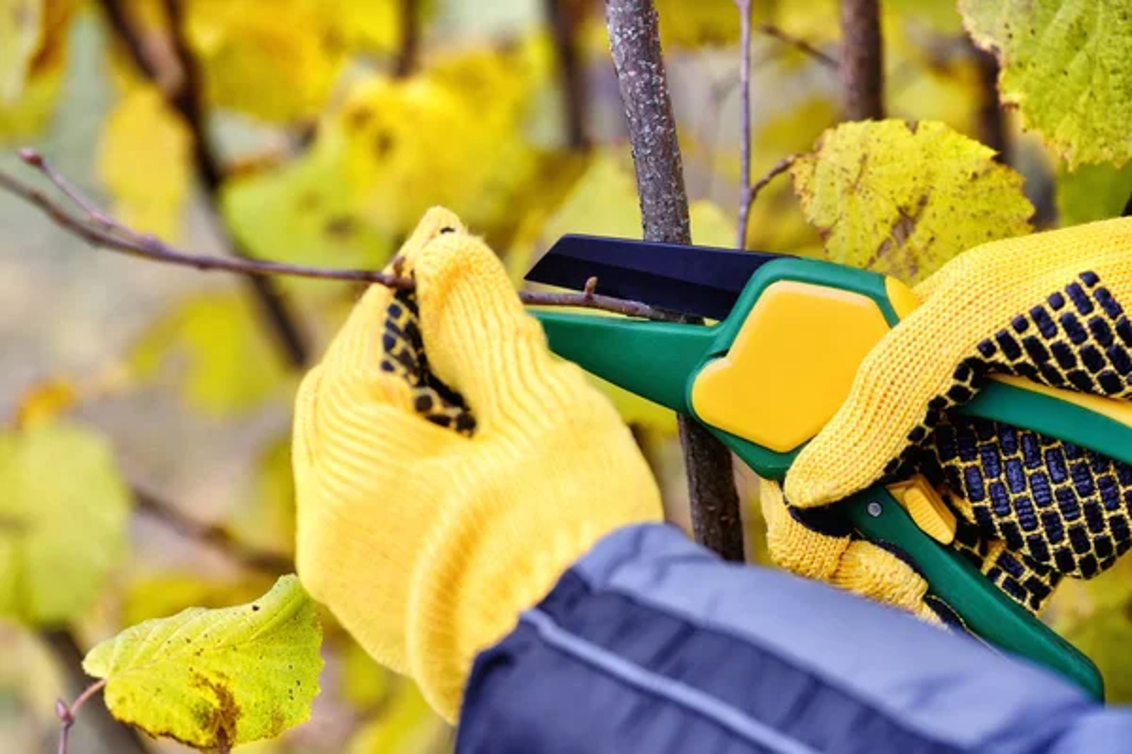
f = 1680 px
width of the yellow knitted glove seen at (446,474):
0.10m
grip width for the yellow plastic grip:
0.04m
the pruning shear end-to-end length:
0.21m
